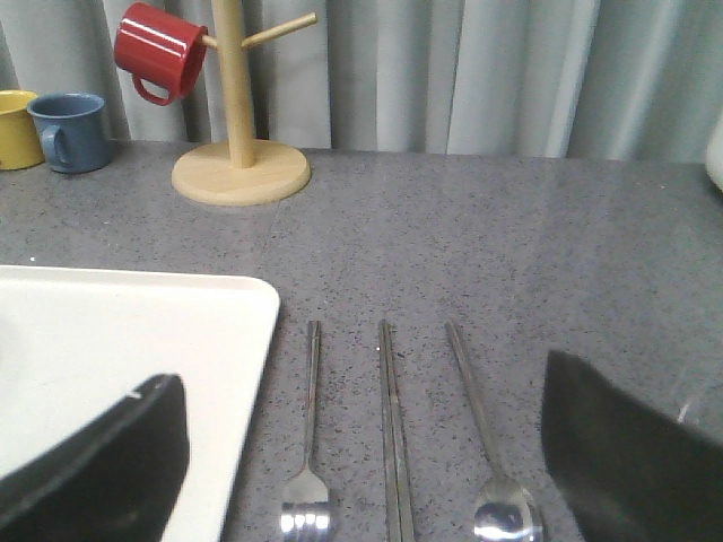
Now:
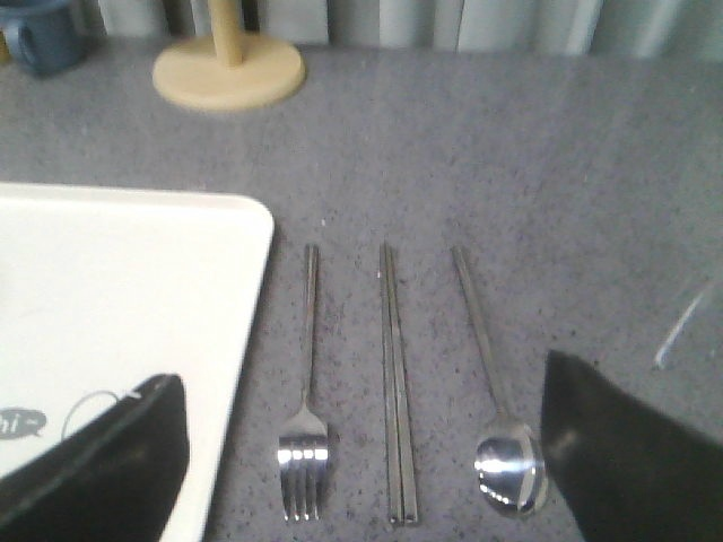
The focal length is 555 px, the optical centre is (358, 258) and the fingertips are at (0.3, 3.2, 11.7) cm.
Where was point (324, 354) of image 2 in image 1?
[325, 422]
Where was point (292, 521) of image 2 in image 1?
out of view
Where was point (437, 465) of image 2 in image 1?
[437, 528]
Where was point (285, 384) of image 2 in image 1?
[288, 449]
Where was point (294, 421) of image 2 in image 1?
[296, 482]
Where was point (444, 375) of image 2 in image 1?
[441, 442]
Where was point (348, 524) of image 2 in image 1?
out of view
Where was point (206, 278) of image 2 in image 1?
[214, 351]
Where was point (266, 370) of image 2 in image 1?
[269, 437]
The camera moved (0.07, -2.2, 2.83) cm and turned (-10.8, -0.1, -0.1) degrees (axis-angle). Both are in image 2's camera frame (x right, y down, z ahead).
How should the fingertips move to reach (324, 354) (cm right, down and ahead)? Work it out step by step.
In image 1: (325, 422)
Lens distortion: small
With the camera's turn undone = (325, 422) rotated by (10.8, 0.1, 0.1) degrees = (327, 313)
Disparity in y = 313 - 354 = -41 px
Pixels from centre = 313 - 258 = 55 px
Depth = (focal length · move down - pixels from centre · move ahead) / disparity = (555 · (-2.2) - 55 · 2.83) / (-41) = (-1221 - 155.65) / (-41) = -1376.65 / (-41) = 33.6 cm
Right of the camera = (x - centre x) · depth / focal length = (324 - 358) · 33.6 / 555 = -2.1 cm
Down from the camera = (y - centre y) · depth / focal length = (354 - 258) · 33.6 / 555 = 5.8 cm
Offset = (right, down, depth) - fingertips = (-2.1, 5.8, 33.6) - (0.3, 3.2, 11.7) = (-2.4, 2.6, 21.9) cm
If I closed now, would that point be between the fingertips? no
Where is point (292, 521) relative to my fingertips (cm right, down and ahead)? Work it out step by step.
In image 1: out of view, so can't triangulate
Depth ≈ 26.5 cm
Right of the camera ≈ -3.1 cm
Down from the camera ≈ 12.4 cm
Offset = (right, down, depth) - fingertips = (-3.1, 12.4, 26.5) - (0.3, 3.2, 11.7) = (-3.4, 9.2, 14.8) cm
If I closed now, would that point be between the fingertips? no
